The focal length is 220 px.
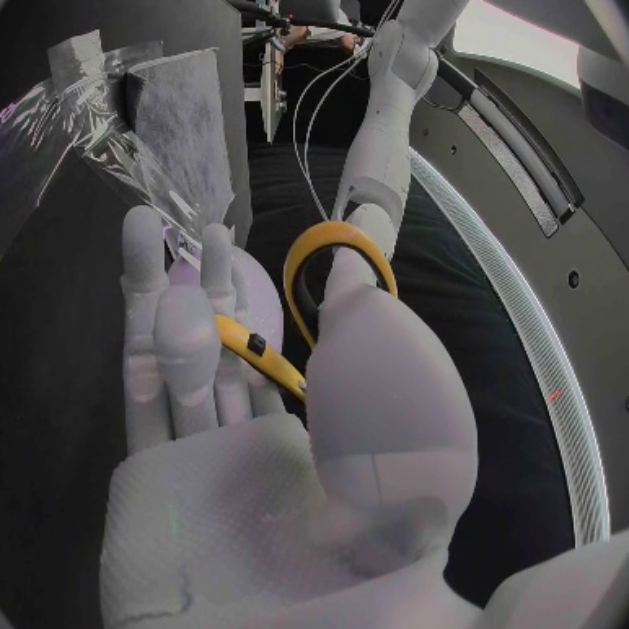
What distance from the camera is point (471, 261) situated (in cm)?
145.7

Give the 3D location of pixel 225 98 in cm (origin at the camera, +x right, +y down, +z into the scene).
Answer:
(-19.1, -39.2, 37.4)

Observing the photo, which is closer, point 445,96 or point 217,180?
point 217,180

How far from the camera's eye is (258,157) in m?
1.953

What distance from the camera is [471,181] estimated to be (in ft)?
4.707

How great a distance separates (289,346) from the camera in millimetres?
899

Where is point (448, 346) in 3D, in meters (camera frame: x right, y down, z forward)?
(0.703, 0.133, 1.030)

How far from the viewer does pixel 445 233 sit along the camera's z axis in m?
1.596

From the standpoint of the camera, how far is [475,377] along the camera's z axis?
951mm

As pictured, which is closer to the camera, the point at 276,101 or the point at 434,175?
the point at 276,101

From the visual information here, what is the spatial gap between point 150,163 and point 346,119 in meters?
2.856

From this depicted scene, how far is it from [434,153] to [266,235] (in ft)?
6.096

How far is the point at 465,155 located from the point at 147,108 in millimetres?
2185

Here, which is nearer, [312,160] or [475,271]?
[475,271]

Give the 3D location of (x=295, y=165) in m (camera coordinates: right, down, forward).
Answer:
(-0.160, -1.129, 1.882)

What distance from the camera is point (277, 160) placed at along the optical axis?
194.0cm

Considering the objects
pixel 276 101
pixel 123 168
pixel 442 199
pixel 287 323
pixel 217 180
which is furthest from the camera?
pixel 442 199

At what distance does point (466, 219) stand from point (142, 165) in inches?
80.67

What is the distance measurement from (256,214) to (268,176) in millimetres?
520

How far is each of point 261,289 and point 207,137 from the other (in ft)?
0.936

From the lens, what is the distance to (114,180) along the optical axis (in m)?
0.118

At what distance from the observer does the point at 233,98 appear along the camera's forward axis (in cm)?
42.2

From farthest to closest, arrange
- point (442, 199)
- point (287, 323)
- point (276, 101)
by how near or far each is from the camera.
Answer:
point (442, 199)
point (276, 101)
point (287, 323)
